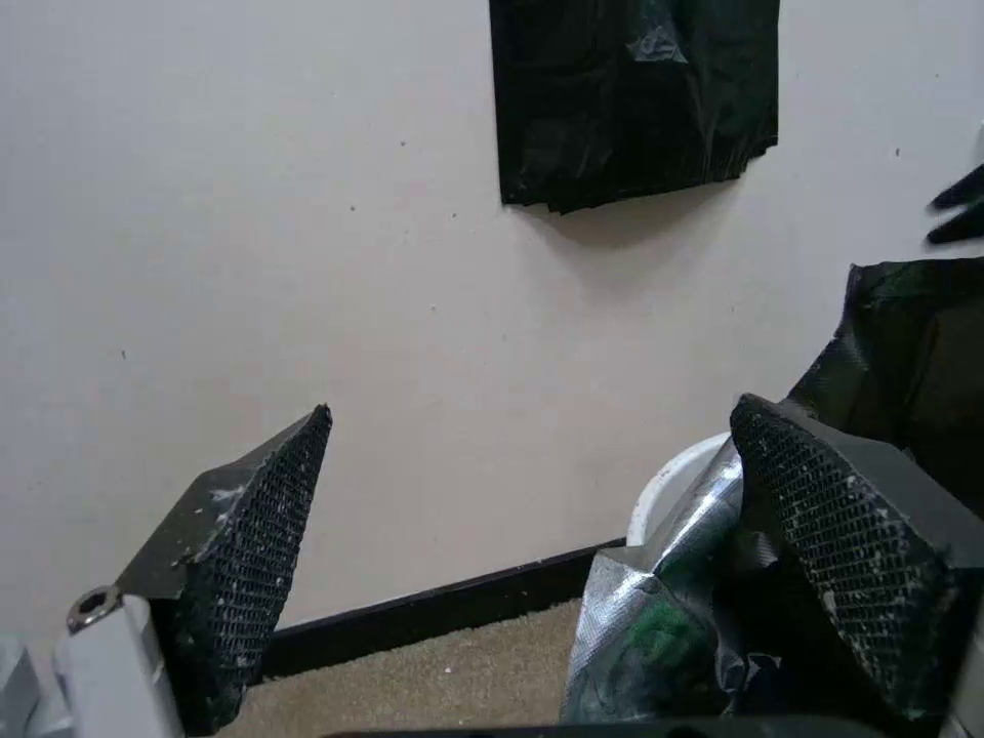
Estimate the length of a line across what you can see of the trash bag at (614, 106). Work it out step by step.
Actual span ≈ 31.2 cm
Opposite edges: (496, 106), (777, 106)
Span in the image = 777 - 496 = 281 px
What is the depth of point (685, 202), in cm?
56.7
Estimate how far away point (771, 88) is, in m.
0.54
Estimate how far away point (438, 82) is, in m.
0.51
